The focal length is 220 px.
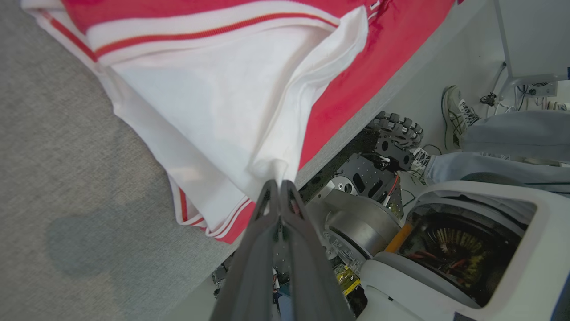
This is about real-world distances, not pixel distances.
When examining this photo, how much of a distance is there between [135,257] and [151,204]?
0.040 m

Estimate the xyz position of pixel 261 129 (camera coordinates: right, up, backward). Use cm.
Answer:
(-1.2, 1.5, -12.1)

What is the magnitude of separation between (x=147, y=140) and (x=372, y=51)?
19.9cm

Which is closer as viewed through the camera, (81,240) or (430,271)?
(81,240)

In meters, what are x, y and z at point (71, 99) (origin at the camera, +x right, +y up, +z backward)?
(-0.113, 0.030, -0.112)

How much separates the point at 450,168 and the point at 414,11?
0.753 metres

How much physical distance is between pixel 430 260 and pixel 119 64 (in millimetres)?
404

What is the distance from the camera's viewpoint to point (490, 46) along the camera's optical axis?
107.2cm

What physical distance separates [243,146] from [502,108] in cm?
160.3

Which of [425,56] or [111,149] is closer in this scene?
[111,149]

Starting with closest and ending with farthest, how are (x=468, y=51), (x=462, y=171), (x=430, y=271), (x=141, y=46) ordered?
(x=141, y=46) → (x=430, y=271) → (x=462, y=171) → (x=468, y=51)

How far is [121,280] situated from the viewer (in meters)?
0.148

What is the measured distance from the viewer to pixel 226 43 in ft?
0.412

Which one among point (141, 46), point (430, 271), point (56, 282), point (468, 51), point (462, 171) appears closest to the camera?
point (141, 46)

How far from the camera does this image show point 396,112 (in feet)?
2.618

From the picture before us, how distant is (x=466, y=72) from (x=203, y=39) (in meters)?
1.307

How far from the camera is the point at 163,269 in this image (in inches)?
6.38

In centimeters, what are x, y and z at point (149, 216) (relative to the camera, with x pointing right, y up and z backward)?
(-9.0, -4.0, -14.6)

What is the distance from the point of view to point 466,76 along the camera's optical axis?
1004 mm

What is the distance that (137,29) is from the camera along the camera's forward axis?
0.345 ft

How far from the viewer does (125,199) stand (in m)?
0.136

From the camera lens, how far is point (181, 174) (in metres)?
0.139

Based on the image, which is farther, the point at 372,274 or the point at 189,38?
the point at 372,274
